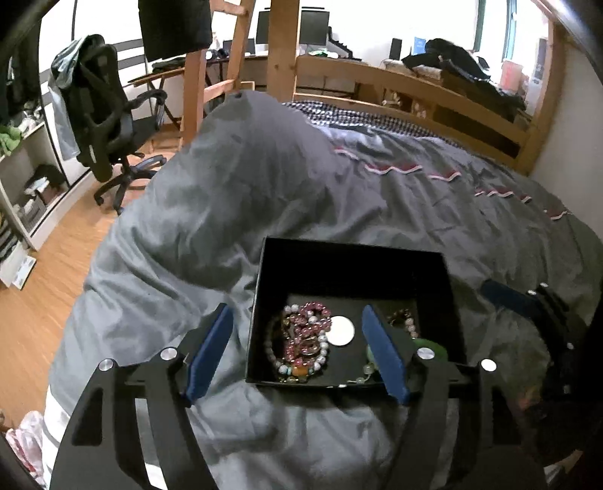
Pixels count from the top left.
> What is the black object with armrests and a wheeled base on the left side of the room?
It is an office chair.
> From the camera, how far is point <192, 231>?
approximately 180 millimeters
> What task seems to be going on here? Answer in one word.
Sorting
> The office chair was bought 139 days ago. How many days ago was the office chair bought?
The office chair was bought 139 days ago.
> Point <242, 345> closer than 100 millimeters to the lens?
no
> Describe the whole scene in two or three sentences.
A black open box holding beaded jewelry and a round white item sits on a bed with grey bedding, with dark gripper fingers with blue pads in front of it. Behind the wooden bed frame is a cluttered room with a desk and monitors, and a black office chair stands on the wood-look floor to the left.
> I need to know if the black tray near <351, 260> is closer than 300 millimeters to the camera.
yes
